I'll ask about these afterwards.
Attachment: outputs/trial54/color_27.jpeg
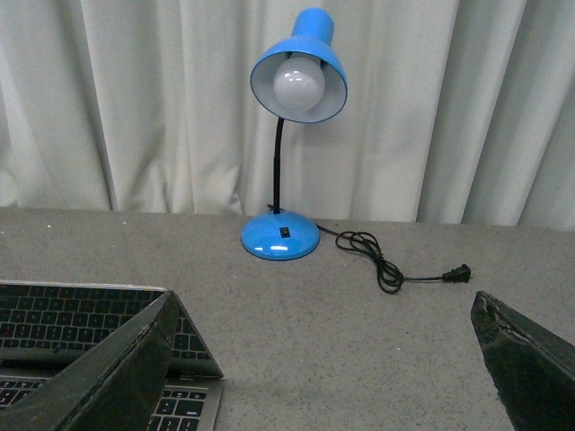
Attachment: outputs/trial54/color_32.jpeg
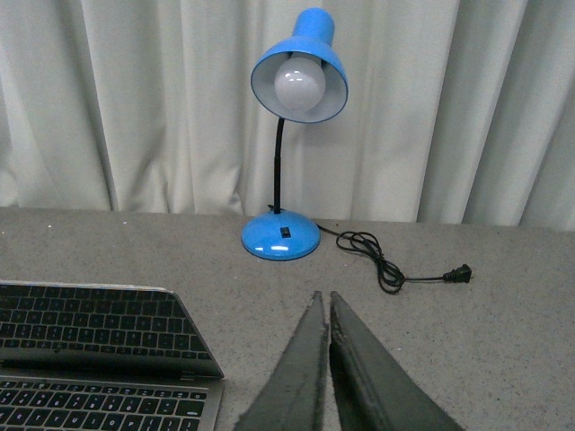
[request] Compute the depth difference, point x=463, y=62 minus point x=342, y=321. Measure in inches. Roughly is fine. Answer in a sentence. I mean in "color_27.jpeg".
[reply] Along the optical axis, point x=463, y=62 lies beyond point x=342, y=321 by 4 inches.
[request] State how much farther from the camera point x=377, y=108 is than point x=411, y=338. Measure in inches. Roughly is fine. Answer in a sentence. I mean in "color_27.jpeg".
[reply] Point x=377, y=108 sits deeper in the scene than point x=411, y=338, by 6 inches.
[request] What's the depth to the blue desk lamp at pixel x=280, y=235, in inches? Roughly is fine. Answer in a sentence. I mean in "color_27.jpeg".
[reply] Looking through the camera, the blue desk lamp at pixel x=280, y=235 is about 24 inches away.
